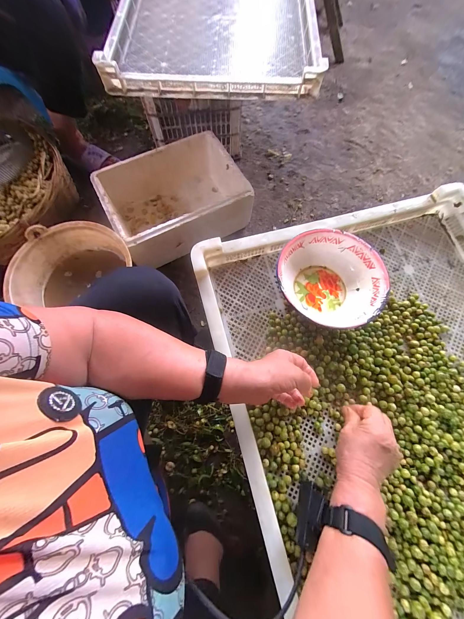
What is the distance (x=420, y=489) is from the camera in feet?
1.184

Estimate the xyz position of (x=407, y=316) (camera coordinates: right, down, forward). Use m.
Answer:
(0.348, 0.013, 0.440)

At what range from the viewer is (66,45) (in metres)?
0.773

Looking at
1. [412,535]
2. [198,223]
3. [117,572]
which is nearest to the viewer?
[117,572]

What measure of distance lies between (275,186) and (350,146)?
358mm

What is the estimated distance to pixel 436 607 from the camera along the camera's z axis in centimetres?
32.0

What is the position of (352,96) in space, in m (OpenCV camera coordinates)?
(0.527, -0.936, 0.971)

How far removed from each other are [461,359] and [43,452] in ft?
2.073

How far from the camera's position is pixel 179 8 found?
987mm

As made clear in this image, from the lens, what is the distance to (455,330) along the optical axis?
0.438m

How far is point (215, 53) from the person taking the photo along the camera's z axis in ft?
2.752

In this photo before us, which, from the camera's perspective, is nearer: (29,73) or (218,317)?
(218,317)

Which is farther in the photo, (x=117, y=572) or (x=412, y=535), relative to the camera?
(x=412, y=535)

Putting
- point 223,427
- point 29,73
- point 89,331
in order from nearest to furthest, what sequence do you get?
point 89,331, point 223,427, point 29,73

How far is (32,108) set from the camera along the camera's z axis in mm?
1095

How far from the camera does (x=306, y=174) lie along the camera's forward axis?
3.158 feet

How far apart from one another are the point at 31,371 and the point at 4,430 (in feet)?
0.192

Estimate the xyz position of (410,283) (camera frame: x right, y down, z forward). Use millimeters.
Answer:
(376, -55, 465)

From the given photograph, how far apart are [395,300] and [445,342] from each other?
11.7 cm

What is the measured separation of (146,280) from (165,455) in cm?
56.3

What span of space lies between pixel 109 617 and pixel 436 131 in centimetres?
165.9

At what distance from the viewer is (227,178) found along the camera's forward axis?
893mm

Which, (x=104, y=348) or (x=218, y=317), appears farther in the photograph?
(x=218, y=317)
